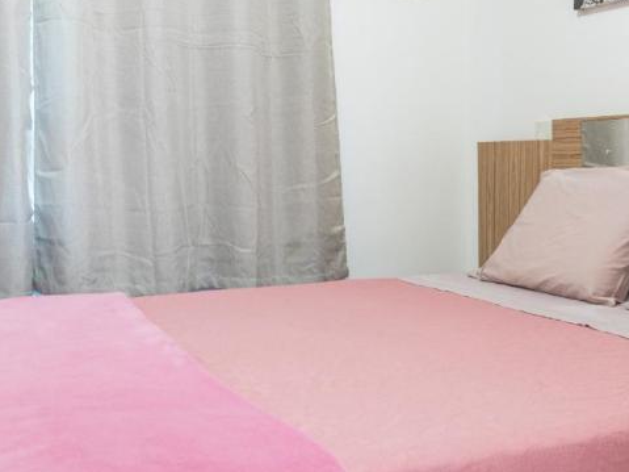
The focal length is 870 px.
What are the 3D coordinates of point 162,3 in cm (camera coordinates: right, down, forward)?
(-48, -74, 280)

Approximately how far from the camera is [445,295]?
232cm

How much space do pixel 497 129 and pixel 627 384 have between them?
2.08 m

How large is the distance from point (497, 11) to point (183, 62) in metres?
1.23

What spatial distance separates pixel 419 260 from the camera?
3.42 metres

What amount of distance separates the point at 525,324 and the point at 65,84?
5.31 ft

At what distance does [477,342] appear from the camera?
1.67 meters

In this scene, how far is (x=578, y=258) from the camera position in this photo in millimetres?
2176

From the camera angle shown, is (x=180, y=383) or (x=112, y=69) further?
(x=112, y=69)

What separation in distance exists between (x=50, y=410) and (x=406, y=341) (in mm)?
744

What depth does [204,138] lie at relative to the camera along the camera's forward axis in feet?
9.47

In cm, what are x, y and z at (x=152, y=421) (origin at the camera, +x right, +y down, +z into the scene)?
(-20, 24, 114)

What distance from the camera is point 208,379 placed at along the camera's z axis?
1.38 metres

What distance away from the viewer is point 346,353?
1634mm

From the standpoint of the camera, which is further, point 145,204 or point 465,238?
point 465,238

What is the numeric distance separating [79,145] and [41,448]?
181 centimetres

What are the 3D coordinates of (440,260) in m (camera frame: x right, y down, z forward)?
(0.51, 0.10, 3.46)

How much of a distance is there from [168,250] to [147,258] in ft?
0.23

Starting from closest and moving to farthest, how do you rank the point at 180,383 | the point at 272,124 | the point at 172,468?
the point at 172,468 < the point at 180,383 < the point at 272,124

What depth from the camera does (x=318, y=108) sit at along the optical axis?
3.04 m

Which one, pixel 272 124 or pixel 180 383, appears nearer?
pixel 180 383

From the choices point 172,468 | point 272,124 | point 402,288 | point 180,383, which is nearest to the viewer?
point 172,468

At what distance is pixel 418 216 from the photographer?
3391 millimetres
